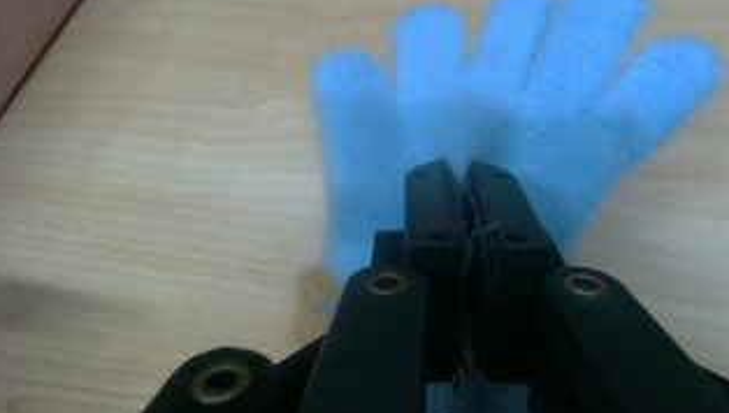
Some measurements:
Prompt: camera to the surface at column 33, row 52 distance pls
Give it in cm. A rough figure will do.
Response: 26 cm

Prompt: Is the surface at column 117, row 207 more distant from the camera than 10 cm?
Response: yes

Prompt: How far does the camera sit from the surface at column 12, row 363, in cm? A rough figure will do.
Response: 19 cm

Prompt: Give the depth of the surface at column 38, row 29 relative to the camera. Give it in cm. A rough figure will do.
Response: 26 cm

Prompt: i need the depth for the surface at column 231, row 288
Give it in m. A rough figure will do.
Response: 0.18 m

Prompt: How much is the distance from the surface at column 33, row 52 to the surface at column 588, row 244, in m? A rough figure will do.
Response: 0.27 m

